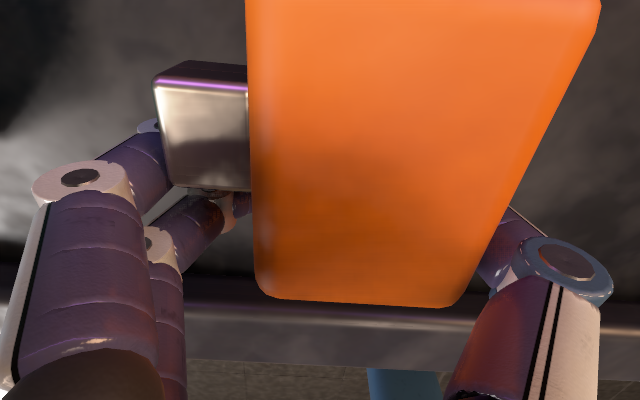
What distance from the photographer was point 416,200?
66 millimetres

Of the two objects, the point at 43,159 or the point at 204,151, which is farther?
the point at 43,159

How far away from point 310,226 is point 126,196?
44 millimetres

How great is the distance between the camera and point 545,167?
17.3cm

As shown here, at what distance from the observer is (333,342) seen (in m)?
0.204

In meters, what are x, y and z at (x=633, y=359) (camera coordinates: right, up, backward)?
(0.215, -0.109, -0.215)

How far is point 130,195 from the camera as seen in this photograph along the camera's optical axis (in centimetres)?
7.5

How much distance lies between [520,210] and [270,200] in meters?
0.180

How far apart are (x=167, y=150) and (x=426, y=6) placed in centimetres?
6.6

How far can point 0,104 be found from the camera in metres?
0.154

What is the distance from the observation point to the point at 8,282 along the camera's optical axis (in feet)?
0.627

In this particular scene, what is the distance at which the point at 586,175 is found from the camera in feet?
0.578

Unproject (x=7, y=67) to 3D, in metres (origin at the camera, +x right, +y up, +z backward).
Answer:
(-0.145, 0.061, -0.145)

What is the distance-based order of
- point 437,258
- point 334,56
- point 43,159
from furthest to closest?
point 43,159, point 437,258, point 334,56

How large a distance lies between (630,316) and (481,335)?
23.8cm

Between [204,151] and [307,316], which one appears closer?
[204,151]

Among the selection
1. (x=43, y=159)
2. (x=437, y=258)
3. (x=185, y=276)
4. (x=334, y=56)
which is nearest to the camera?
(x=334, y=56)

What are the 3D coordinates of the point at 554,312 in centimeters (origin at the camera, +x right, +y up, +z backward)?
(4.7, -2.3, -6.3)

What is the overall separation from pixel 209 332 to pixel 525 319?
18.5 centimetres

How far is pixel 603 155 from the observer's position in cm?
17.0

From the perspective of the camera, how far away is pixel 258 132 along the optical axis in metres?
0.060

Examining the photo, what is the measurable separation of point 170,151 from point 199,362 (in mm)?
2106

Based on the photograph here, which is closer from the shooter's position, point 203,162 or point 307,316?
point 203,162
